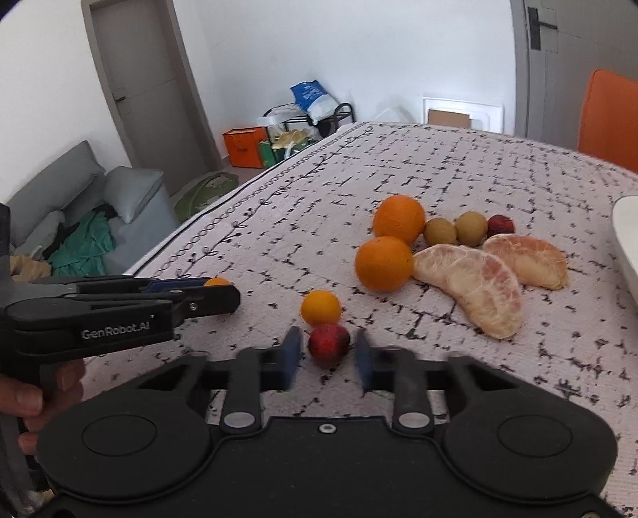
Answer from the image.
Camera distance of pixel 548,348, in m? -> About 0.136 m
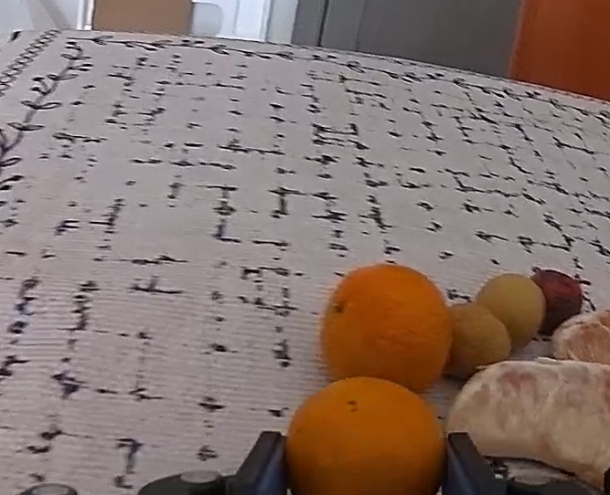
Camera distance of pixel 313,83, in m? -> About 0.422 m
